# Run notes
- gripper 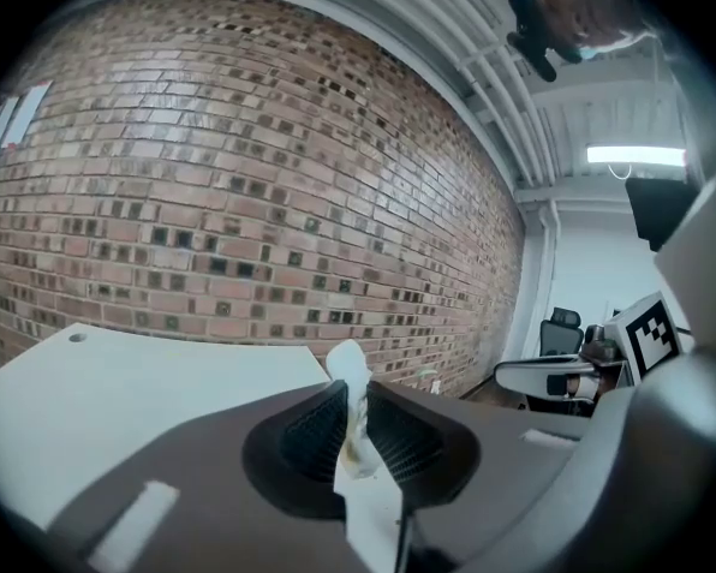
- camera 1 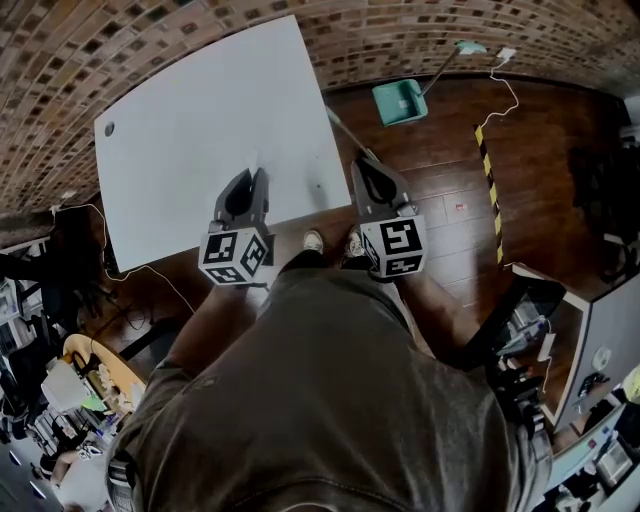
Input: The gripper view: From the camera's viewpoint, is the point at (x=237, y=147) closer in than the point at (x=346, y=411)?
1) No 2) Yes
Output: 1) No
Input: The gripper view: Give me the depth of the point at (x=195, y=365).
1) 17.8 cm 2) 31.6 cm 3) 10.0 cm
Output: 2) 31.6 cm
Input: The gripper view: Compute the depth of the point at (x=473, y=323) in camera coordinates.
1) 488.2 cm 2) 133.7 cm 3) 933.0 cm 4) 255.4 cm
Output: 2) 133.7 cm
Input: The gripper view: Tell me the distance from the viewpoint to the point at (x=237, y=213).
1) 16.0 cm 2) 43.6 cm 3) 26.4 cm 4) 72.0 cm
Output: 2) 43.6 cm
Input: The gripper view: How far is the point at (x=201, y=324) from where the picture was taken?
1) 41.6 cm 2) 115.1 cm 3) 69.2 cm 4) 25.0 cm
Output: 1) 41.6 cm
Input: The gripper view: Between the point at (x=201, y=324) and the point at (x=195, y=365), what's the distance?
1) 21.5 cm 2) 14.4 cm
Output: 2) 14.4 cm
